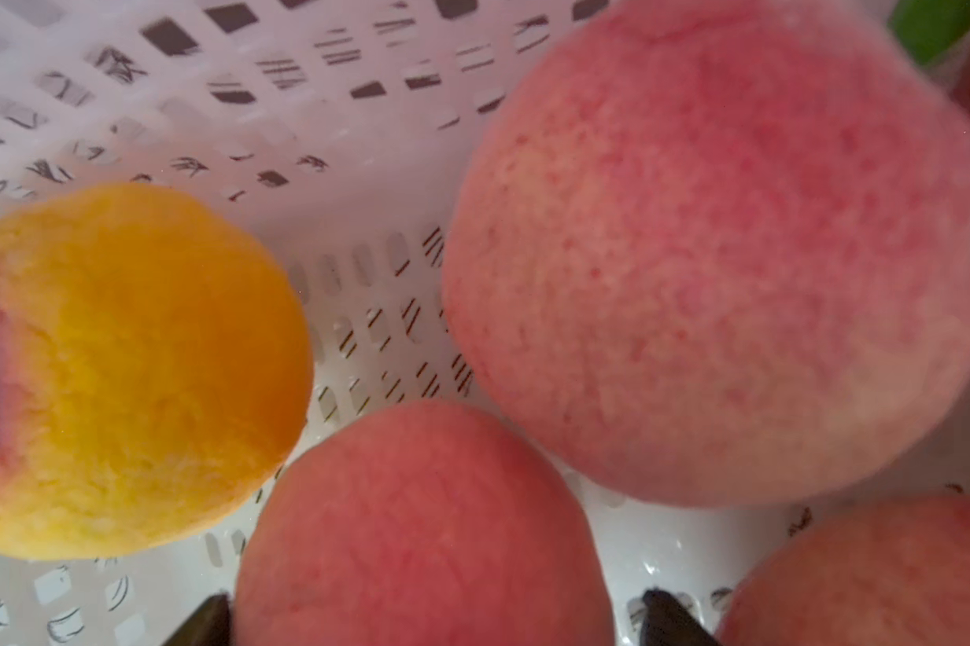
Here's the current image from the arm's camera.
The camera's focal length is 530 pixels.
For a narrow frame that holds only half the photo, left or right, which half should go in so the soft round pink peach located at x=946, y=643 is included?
right
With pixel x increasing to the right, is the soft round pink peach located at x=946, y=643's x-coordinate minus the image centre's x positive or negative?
positive
